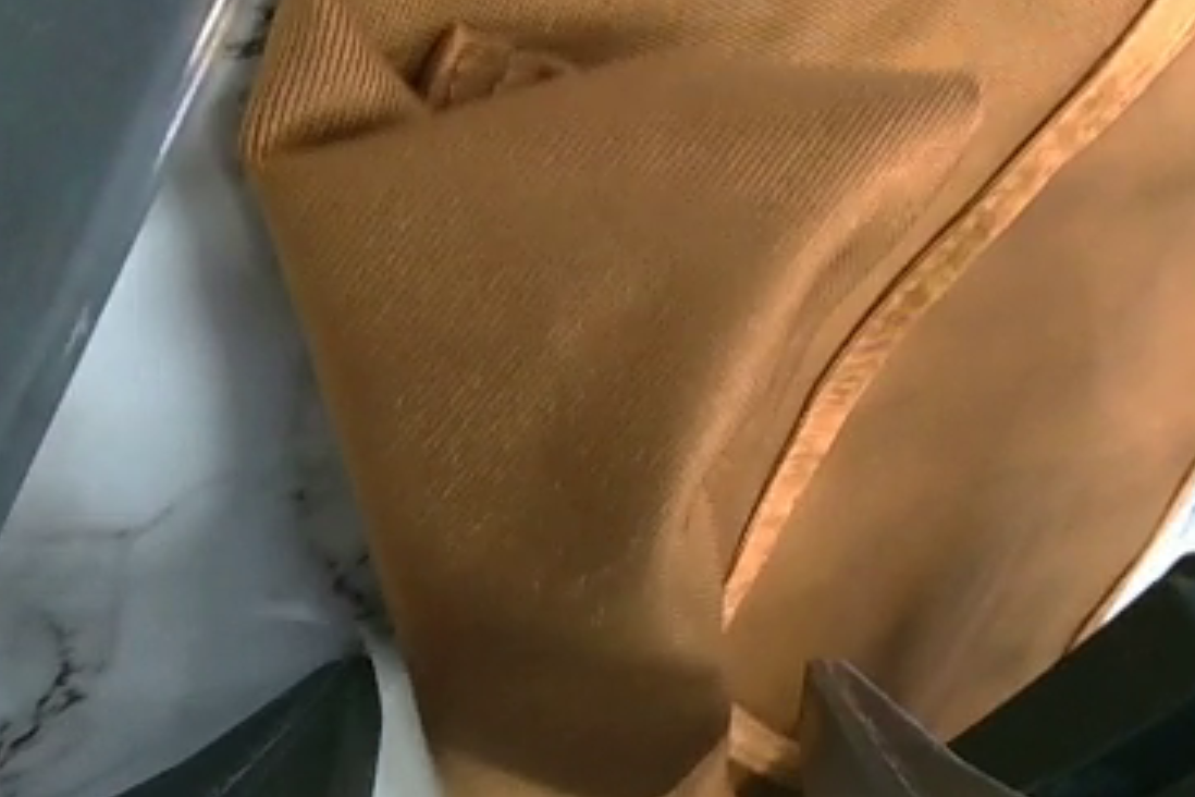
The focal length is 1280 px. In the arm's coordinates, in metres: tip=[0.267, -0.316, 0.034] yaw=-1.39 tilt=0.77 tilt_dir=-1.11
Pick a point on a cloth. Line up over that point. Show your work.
Cloth: at (795, 207)
Where the gripper would land: (584, 692)
Offset right in the image: about 0.012 m
Offset up in the image: about 0.061 m
Image right, in the arm's axes = (cos(yaw), sin(yaw)) = (cos(-1.39), sin(-1.39)) = (0.180, -0.984)
Image up, in the arm's axes = (-sin(yaw), cos(yaw)) = (0.984, 0.180)
Move = offset right * image right + offset up * image up = 0.012 * (0.180, -0.984) + 0.061 * (0.984, 0.180) = (0.062, -0.001) m
Goal = tip + move = (0.267, -0.316) + (0.062, -0.001) = (0.329, -0.317) m
Distance to move = sqrt(0.062^2 + (-0.001)^2) = 0.062 m
Lined up already (within 0.02 m)? 0.062 >= 0.02, so no
